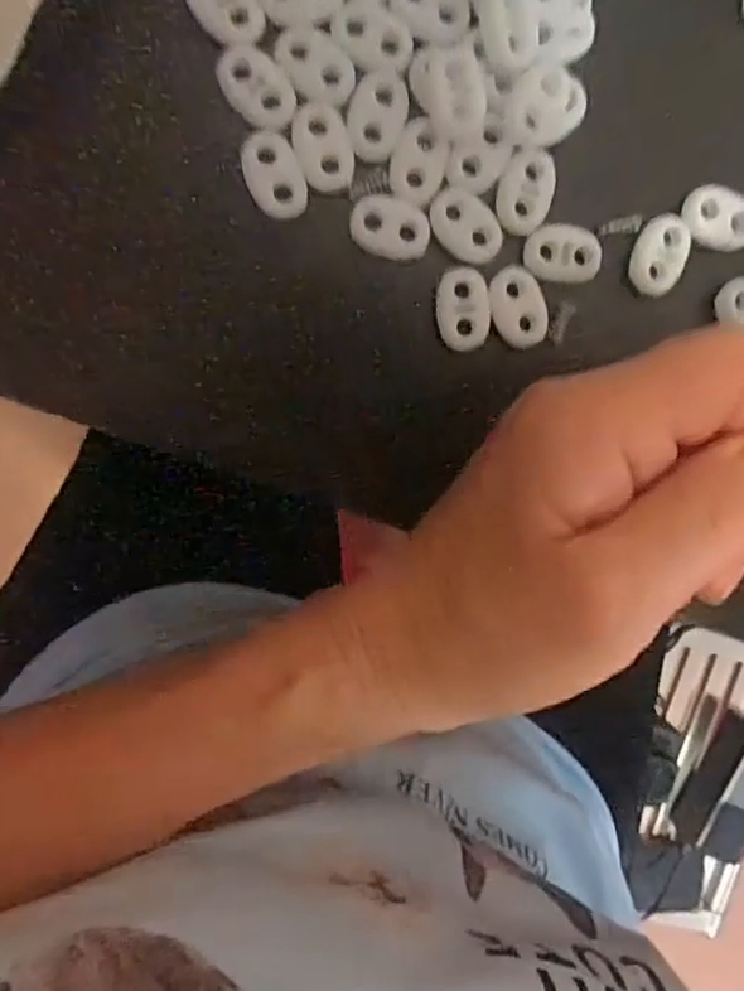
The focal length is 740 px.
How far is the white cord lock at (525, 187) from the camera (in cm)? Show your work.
Opposite edges: (536, 149), (514, 236)
Actual size ~ 2.5 cm
Size in the image = sqrt((536 - 514)**2 + (236 - 149)**2) = 90 px
Depth = focal length * actual size / size in the image = 740 * 2.5 / 90 = 20.6 cm
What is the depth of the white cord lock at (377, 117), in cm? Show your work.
Opposite edges: (394, 72), (361, 160)
Actual size ~ 2.5 cm
Size in the image = sqrt((394 - 361)**2 + (160 - 72)**2) = 94 px
Depth = focal length * actual size / size in the image = 740 * 2.5 / 94 = 19.7 cm
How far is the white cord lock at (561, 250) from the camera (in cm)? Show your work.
Opposite edges: (522, 253), (602, 253)
Actual size ~ 2.3 cm
Size in the image = 602 - 522 = 80 px
Depth = focal length * actual size / size in the image = 740 * 2.3 / 80 = 21.3 cm
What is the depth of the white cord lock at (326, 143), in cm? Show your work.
Opposite edges: (307, 103), (337, 193)
Actual size ~ 2.5 cm
Size in the image = sqrt((337 - 307)**2 + (193 - 103)**2) = 95 px
Depth = focal length * actual size / size in the image = 740 * 2.5 / 95 = 19.5 cm
